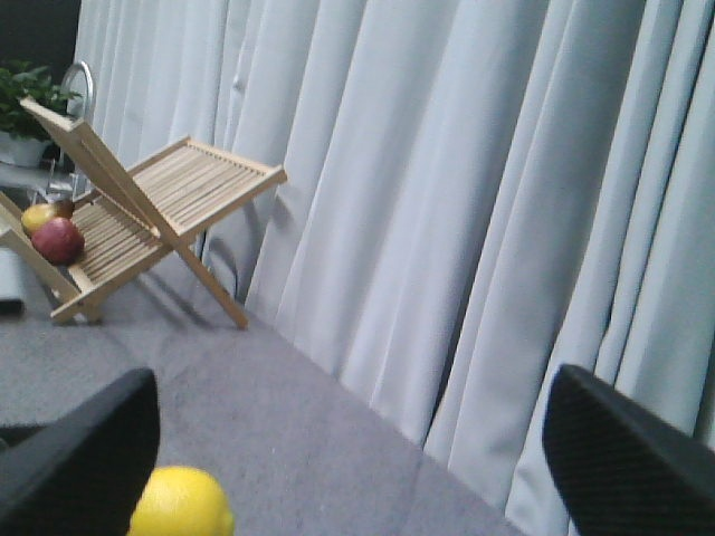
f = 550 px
How much farther away does the surface at (242, 401) sit than the surface at (543, 104)?
Options: 8 inches | 5 inches | 4 inches
4 inches
The surface at (231, 235) vs the surface at (140, 385), which is nearer the lens?
Options: the surface at (231, 235) | the surface at (140, 385)
the surface at (140, 385)
What is the true 3D distance from the surface at (140, 385) to the surface at (292, 424)?
Options: 16 inches | 23 inches
23 inches
Does the surface at (427, 121) sit beyond the 15 inches mark from the camera?
Options: Yes | No
Yes
between the surface at (623, 446) and the surface at (292, 424) which is further from camera
Options: the surface at (623, 446) | the surface at (292, 424)
the surface at (292, 424)
